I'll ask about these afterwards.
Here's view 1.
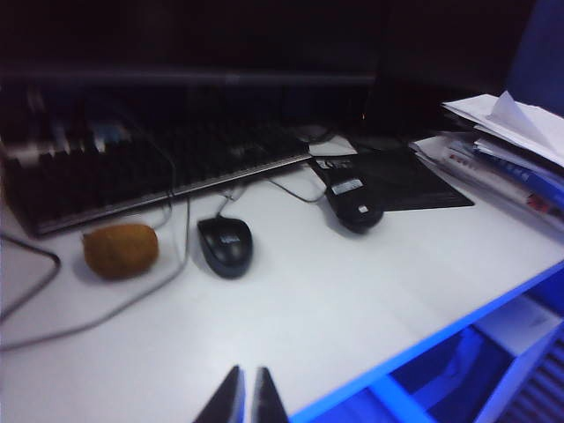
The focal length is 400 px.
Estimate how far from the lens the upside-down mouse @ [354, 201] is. 55.0 centimeters
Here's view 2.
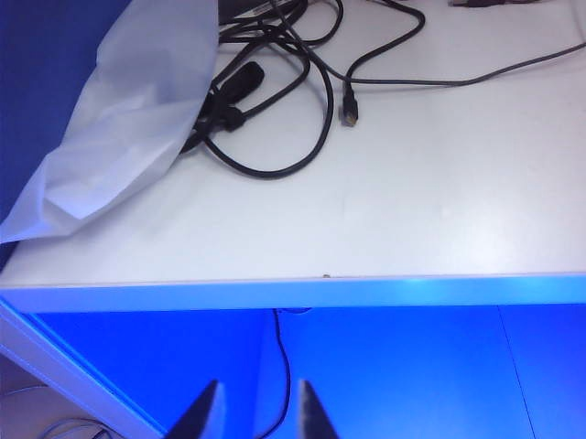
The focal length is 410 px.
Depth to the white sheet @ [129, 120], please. 26.7 centimeters
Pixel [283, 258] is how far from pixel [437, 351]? 79.1 centimeters
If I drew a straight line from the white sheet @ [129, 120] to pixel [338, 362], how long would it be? 77.2 centimeters
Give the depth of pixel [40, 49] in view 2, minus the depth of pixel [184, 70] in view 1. -31.3 centimeters
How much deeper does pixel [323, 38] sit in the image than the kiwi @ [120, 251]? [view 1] 28.6 centimeters
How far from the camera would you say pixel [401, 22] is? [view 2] 36.6 centimeters
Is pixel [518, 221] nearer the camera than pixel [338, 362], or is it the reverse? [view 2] pixel [518, 221]
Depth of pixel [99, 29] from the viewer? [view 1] 49.5 centimeters
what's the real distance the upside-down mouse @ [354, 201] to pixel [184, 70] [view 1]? 30.9 centimeters
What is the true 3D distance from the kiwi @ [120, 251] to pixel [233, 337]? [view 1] 14.0 centimeters
